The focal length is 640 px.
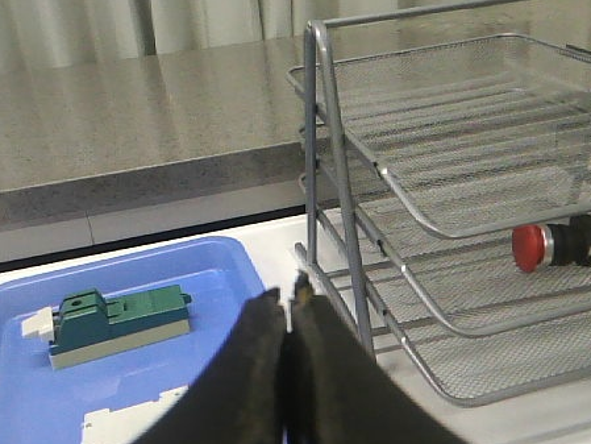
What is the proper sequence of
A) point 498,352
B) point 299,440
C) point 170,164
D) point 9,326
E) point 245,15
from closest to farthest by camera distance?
point 299,440
point 498,352
point 9,326
point 170,164
point 245,15

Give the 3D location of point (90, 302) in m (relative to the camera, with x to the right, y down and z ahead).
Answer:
(-0.177, 0.069, 0.558)

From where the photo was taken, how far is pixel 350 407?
0.259ft

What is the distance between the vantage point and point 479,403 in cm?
42.5

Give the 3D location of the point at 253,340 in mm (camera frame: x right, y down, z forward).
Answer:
(-7, 18, 101)

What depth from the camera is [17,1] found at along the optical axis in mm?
1210

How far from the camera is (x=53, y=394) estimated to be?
1.732 feet

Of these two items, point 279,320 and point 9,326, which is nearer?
point 279,320

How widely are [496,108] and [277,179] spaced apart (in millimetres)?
272

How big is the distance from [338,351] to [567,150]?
45.5 cm

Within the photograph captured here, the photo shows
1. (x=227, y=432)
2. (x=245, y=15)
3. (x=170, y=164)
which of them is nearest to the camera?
(x=227, y=432)

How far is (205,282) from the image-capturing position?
65.8cm

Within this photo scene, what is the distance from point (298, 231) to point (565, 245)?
0.357 m

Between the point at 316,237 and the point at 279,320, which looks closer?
the point at 279,320

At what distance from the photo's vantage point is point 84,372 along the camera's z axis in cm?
55.0

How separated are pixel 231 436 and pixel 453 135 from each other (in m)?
0.500

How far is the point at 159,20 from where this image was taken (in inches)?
49.67

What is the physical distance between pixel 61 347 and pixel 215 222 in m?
0.265

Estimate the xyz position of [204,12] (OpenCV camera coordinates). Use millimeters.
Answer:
(-182, -420, 1276)

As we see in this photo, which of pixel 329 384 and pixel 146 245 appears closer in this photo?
pixel 329 384

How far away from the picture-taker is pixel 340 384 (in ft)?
0.280

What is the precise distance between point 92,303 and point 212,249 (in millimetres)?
154

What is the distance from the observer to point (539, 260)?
0.439 m
